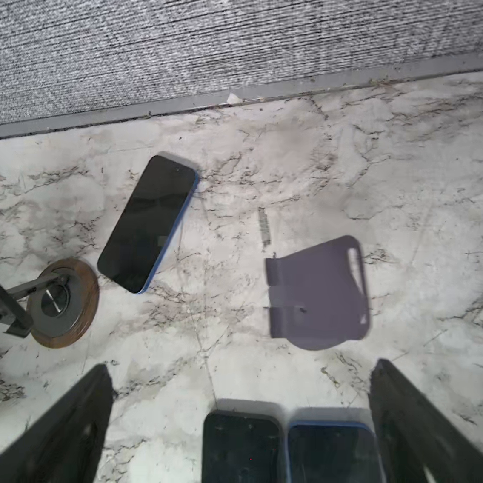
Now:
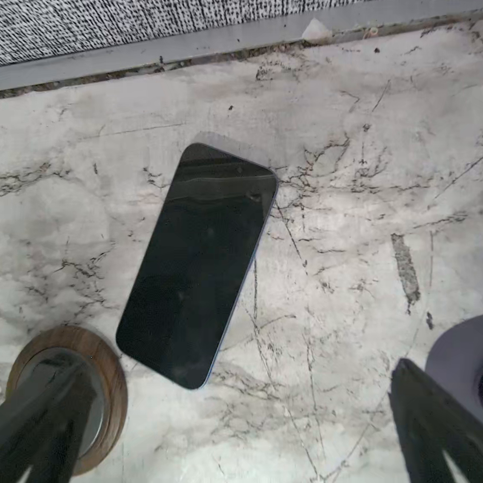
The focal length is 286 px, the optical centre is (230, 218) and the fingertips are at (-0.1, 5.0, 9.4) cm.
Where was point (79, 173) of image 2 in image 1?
[92, 172]
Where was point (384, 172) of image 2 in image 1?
[258, 173]
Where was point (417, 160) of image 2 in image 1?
[276, 167]
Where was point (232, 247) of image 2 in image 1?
[168, 212]
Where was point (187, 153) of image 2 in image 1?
[151, 161]
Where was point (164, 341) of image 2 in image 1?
[123, 263]
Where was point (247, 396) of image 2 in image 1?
[167, 301]
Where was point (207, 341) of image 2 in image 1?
[147, 263]
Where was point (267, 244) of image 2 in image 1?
[190, 212]
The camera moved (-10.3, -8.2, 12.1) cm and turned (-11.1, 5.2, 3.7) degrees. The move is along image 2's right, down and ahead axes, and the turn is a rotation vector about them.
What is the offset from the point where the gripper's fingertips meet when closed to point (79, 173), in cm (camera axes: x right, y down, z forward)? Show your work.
In image 1: (92, 172)
Lens distortion: small
Corrected for the turn = (92, 172) rotated by (11.1, -5.2, -3.7) degrees = (45, 120)
Disparity in y = 120 − 173 = -53 px
Pixels from centre = 120 − 218 = -98 px
Depth = (focal length × move down − pixels from centre × move ahead) / disparity = (286 × (-8.2) − (-98) × 12.1) / (-53) = (-2345.2 − (-1185.8)) / (-53) = -1159.4 / (-53) = 21.9 cm
Right of the camera ≈ -11.5 cm
Down from the camera ≈ -3.2 cm
Offset = (right, down, depth) − fingertips = (-11.5, -3.2, 21.9) − (-0.1, 5.0, 9.4) = (-11.4, -8.2, 12.5) cm
Would the fingertips close on that exact spot? no
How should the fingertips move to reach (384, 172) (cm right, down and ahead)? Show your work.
In image 1: (258, 173)
Lens distortion: small
Corrected for the turn = (258, 173) rotated by (11.1, -5.2, -3.7) degrees = (228, 113)
Disparity in x = 228 − 384 = -156 px
Pixels from centre = 228 − 230 = -2 px
Depth = (focal length × move right − pixels from centre × move ahead) / disparity = (286 × (-10.3) − (-2) × 12.1) / (-156) = (-2945.8 − (-24.2)) / (-156) = -2921.6 / (-156) = 18.7 cm
Right of the camera ≈ 10.1 cm
Down from the camera ≈ -2.8 cm
Offset = (right, down, depth) − fingertips = (10.1, -2.8, 18.7) − (-0.1, 5.0, 9.4) = (10.2, -7.8, 9.3) cm
Would the fingertips close on that exact spot? no
